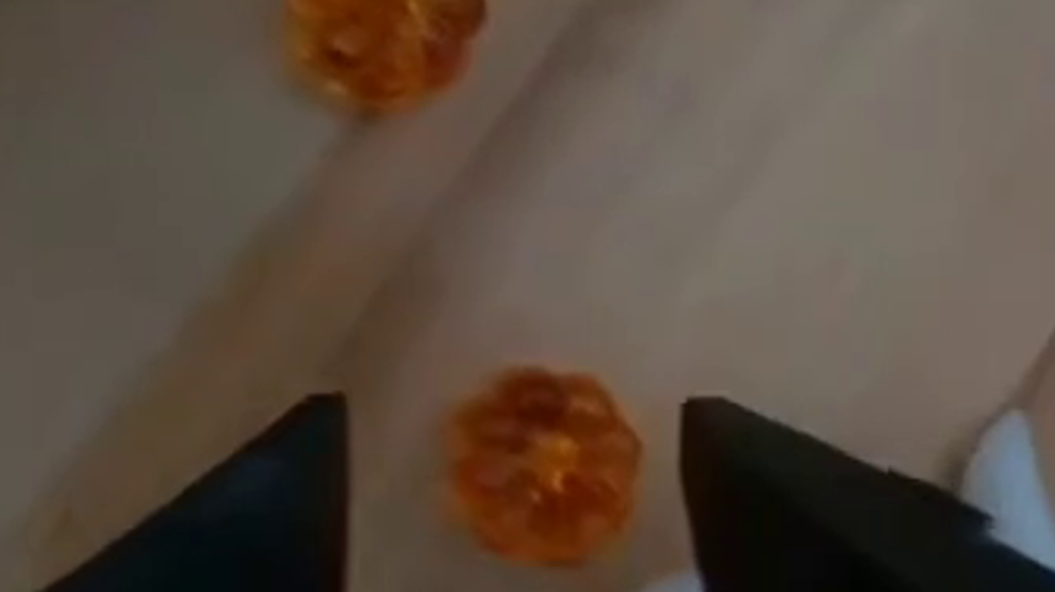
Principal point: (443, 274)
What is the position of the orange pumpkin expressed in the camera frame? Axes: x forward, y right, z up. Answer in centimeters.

(11.6, 1.2, -2.2)

